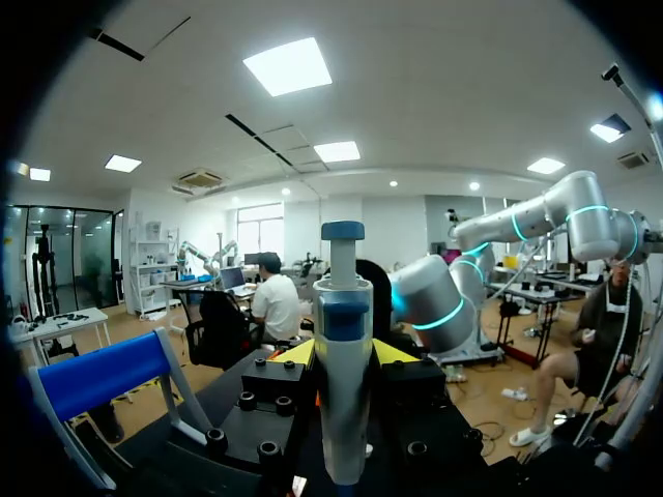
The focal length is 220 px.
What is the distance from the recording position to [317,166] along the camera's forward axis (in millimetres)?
3590

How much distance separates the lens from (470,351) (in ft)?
6.085

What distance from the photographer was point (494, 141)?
7.151ft

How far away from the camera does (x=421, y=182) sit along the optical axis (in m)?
4.183

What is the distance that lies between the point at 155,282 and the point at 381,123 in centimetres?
479.3

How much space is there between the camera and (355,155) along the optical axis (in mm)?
3108

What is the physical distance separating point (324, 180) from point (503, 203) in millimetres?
4830

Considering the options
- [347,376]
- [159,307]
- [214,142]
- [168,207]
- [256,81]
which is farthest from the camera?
[168,207]

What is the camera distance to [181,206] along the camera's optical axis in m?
4.199

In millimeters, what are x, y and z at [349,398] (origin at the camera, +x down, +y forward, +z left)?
(66, 90, -4)

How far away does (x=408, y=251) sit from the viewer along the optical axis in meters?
5.176

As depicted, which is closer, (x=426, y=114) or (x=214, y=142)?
(x=426, y=114)

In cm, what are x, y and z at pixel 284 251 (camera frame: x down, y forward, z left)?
(-20.8, 558.0, 149.6)

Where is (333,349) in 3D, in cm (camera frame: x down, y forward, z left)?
(3.8, 8.8, 0.4)

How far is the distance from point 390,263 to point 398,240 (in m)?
0.590

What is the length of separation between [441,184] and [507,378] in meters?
3.976

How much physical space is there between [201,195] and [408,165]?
4464 mm

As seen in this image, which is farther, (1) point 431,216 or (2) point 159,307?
(1) point 431,216

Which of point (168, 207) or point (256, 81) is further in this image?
point (168, 207)

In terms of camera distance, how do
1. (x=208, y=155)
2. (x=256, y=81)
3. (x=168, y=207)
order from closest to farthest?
(x=256, y=81)
(x=208, y=155)
(x=168, y=207)

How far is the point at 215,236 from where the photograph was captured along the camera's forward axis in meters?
5.488

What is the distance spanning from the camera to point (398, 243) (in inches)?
204.75

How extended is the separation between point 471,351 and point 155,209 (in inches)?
235.28
